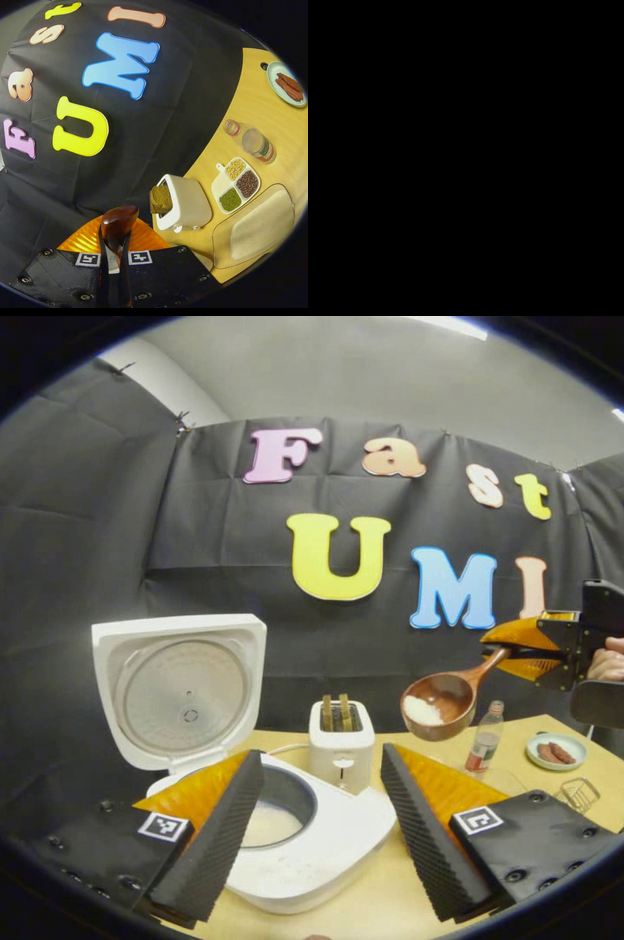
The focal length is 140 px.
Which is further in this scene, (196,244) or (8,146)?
(8,146)

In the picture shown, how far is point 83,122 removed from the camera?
61.3cm

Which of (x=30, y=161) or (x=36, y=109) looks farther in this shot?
(x=30, y=161)

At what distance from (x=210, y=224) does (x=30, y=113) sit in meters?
1.08

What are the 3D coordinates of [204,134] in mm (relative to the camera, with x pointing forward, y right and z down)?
(698, 274, -114)

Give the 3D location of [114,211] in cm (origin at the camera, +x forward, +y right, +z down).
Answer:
(9.1, -2.7, 4.8)

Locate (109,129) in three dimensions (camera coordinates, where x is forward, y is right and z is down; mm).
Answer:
(646, -217, -137)

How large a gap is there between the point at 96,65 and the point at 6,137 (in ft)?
2.64

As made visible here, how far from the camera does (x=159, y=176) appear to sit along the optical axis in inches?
31.32

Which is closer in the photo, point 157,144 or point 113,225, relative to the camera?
point 113,225

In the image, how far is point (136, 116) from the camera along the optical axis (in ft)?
2.08

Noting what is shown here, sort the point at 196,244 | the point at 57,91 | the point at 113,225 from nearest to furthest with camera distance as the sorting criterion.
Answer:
the point at 113,225
the point at 196,244
the point at 57,91

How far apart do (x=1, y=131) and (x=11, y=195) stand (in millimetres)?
562

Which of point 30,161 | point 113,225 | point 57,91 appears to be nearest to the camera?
point 113,225

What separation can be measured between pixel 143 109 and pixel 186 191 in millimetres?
444

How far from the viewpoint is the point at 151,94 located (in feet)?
1.92

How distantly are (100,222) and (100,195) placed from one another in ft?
2.53

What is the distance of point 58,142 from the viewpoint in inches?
24.74

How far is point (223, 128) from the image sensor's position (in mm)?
547

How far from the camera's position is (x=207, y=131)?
2.273 ft

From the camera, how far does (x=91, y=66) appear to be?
0.47 meters

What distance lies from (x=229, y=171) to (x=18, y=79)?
3.935 feet

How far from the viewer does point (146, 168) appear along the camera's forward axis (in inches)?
30.02
